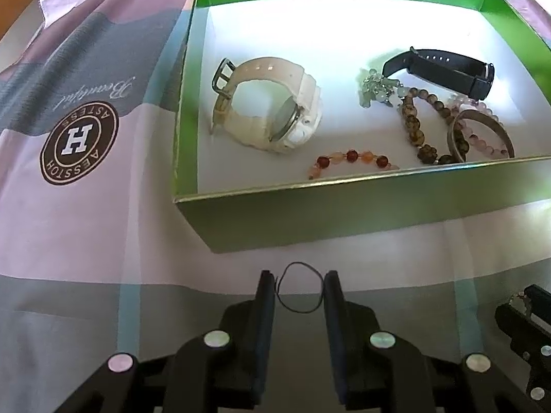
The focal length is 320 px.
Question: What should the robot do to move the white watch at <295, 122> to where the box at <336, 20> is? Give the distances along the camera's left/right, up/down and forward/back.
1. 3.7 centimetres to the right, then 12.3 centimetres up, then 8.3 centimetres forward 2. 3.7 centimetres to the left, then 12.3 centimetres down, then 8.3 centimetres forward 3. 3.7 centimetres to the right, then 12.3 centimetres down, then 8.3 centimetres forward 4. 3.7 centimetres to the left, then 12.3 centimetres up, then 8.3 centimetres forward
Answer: 1

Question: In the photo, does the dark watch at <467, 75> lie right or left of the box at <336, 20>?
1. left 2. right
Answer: 2

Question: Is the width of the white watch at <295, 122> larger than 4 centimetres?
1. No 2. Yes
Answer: 2

